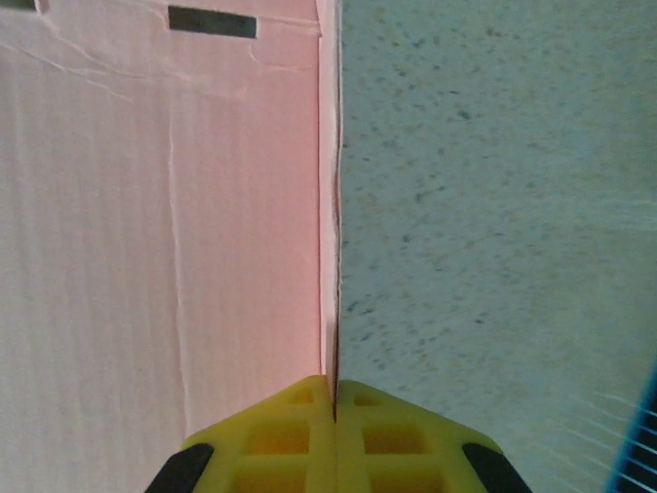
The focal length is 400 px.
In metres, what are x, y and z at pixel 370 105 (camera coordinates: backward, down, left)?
(-0.145, -0.052, -0.014)

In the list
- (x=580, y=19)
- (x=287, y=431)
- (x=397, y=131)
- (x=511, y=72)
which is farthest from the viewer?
(x=580, y=19)

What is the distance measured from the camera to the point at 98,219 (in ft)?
0.32

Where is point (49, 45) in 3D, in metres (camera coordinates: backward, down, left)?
(-0.086, -0.044, 0.061)

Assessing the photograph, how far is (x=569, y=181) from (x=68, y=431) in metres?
0.27

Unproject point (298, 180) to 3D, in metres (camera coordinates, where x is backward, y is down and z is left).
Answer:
(-0.124, -0.022, 0.010)

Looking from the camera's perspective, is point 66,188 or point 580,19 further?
point 580,19

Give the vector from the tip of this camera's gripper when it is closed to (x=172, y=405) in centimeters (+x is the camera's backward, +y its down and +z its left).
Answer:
(-2.2, 1.0, 4.6)

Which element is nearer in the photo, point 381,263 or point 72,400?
point 72,400

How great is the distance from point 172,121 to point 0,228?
0.05 meters

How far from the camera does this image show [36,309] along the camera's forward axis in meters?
0.10

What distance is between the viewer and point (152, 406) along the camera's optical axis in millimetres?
112

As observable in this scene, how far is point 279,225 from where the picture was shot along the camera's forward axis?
122mm

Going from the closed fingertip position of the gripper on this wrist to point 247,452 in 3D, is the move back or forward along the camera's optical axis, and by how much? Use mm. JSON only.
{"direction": "back", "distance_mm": 28}

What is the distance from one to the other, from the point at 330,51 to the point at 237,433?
0.12 meters

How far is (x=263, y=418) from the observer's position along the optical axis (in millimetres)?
72

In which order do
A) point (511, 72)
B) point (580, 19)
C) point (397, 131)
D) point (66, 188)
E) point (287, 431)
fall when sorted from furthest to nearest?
point (580, 19) → point (511, 72) → point (397, 131) → point (66, 188) → point (287, 431)

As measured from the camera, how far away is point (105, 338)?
0.338ft

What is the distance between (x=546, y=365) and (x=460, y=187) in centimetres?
15.7

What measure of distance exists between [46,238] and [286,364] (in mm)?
76

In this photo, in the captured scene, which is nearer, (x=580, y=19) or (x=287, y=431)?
(x=287, y=431)

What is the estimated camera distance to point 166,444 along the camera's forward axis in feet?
0.38

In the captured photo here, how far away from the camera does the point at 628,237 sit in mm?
309

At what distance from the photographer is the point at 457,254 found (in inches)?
7.39

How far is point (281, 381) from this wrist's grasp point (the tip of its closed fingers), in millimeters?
43

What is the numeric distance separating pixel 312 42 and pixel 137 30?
49 mm

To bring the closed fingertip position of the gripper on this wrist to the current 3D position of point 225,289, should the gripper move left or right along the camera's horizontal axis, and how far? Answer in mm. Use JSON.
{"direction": "left", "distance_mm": 32}
